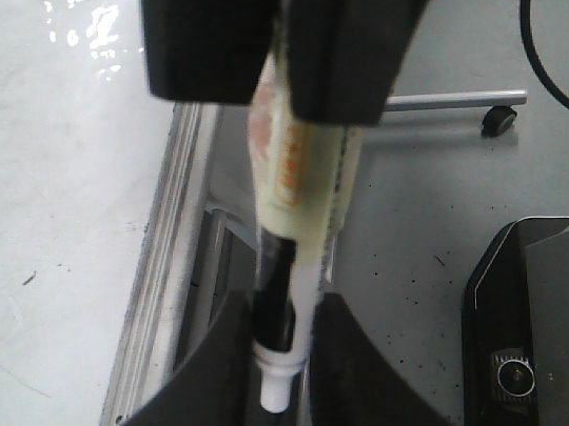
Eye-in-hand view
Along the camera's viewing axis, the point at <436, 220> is 1.071 metres out.
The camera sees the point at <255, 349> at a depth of 0.106 metres.
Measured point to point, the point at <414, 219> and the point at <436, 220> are 0.044 metres apart.
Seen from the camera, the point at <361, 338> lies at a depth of 0.094 metres.
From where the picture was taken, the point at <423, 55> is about 1.243 metres away.
